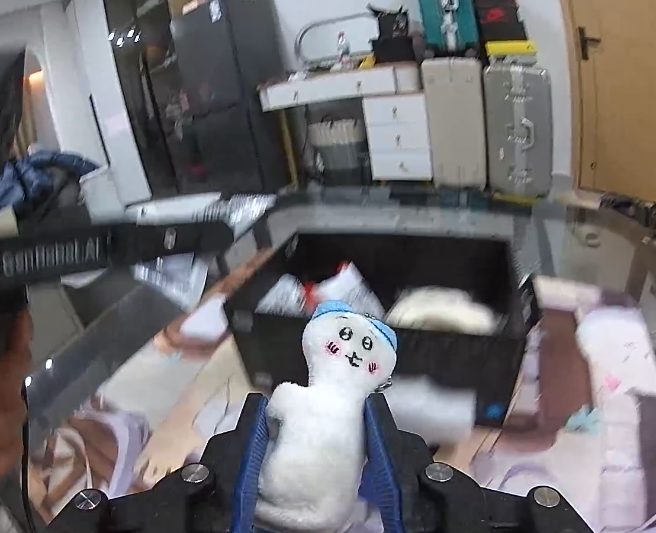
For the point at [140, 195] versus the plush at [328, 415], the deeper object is the point at [140, 195].
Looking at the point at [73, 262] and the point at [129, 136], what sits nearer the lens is the point at [73, 262].
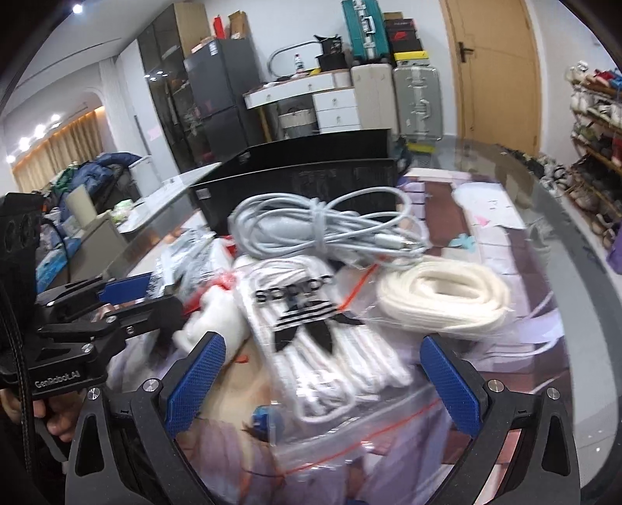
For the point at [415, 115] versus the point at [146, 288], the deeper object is the point at [415, 115].
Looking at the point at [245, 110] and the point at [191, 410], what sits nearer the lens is the point at [191, 410].
